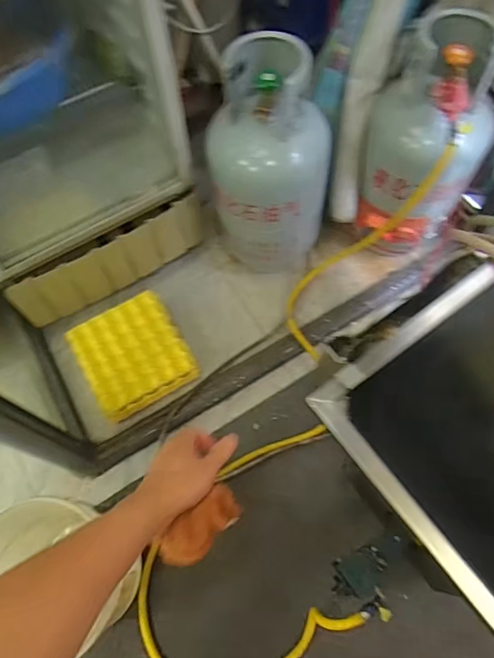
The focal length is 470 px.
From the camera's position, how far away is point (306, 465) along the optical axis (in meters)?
1.26

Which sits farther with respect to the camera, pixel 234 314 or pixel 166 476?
pixel 234 314

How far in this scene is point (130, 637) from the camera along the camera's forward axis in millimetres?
1131

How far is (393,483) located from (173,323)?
3.180ft

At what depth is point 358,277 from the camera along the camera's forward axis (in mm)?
1561

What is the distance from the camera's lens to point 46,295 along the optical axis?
130.4 centimetres

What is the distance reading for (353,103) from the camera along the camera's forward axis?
1.25 meters

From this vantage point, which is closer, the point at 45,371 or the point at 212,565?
the point at 212,565

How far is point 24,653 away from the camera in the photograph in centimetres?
29.9

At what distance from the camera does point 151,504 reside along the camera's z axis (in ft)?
1.55

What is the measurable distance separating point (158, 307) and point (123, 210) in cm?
30.2

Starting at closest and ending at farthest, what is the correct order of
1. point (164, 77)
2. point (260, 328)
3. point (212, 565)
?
point (164, 77) → point (212, 565) → point (260, 328)

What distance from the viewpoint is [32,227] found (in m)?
1.31

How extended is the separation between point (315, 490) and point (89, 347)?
754 mm

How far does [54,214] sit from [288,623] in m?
1.25

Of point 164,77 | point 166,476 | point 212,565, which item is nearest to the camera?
point 166,476

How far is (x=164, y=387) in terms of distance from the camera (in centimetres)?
133.7

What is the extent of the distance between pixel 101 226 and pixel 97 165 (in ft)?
0.65

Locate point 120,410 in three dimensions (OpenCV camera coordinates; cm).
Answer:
(-35.6, 23.1, 132.2)

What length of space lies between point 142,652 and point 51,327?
93.1 cm

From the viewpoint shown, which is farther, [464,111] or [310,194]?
[310,194]

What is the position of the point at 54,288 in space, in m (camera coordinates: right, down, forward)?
(-0.533, -0.111, 1.299)

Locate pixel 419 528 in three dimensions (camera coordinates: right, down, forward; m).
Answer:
(0.198, 0.229, 0.536)
